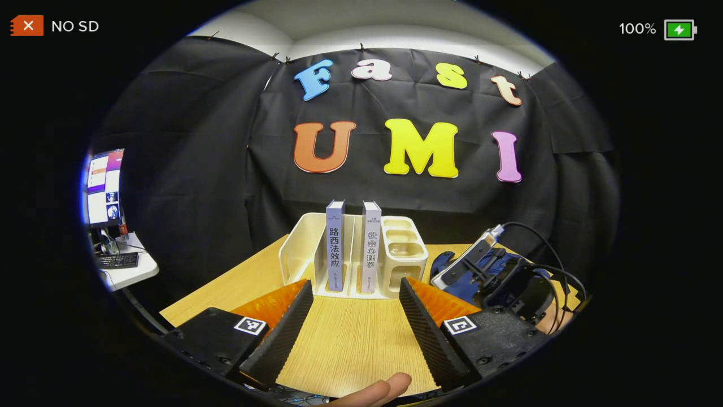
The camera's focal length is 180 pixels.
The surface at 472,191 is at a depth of 0.768 metres.
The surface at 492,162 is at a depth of 0.728 metres.
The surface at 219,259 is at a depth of 0.670 metres.
